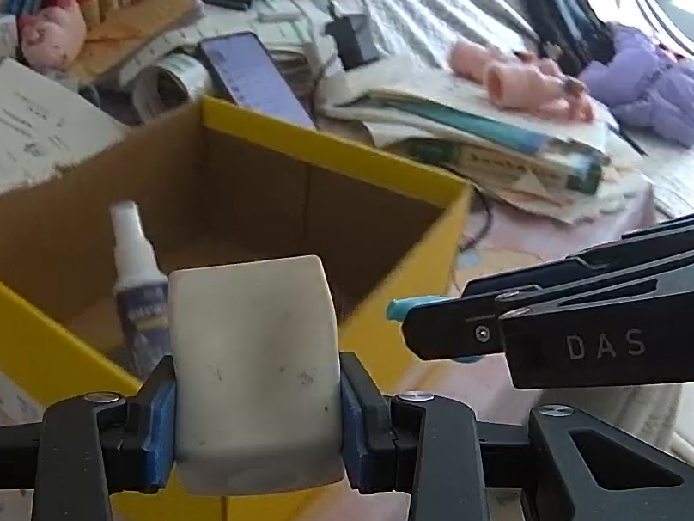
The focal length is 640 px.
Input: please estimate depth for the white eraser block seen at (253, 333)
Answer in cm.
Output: Roughly 13.4 cm
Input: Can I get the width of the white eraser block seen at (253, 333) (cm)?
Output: Roughly 3.3 cm
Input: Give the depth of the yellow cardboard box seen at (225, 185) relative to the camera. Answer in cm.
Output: Roughly 49.7 cm
